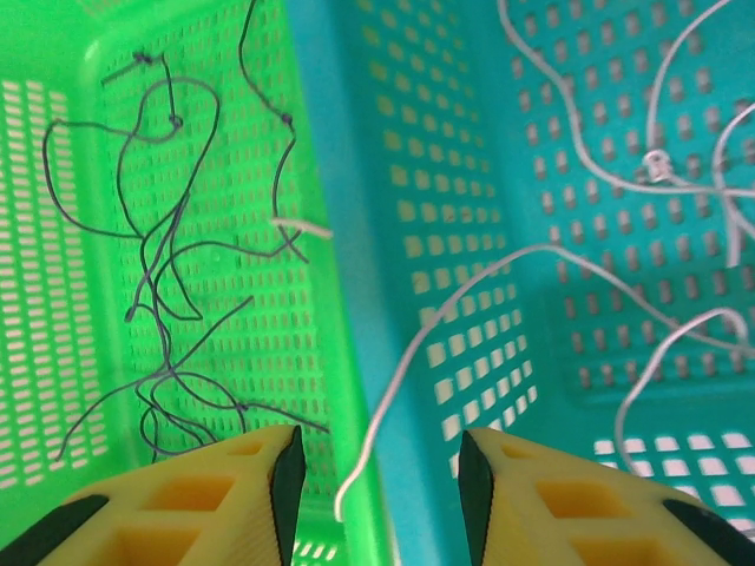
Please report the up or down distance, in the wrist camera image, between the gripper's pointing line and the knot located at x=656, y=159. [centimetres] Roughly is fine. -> Up 3cm
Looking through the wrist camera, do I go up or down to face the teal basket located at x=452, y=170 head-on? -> Up
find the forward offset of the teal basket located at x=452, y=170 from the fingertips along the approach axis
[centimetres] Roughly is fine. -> 10cm
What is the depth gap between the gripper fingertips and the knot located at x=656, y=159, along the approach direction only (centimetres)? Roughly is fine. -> 11cm
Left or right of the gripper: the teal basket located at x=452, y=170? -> Right
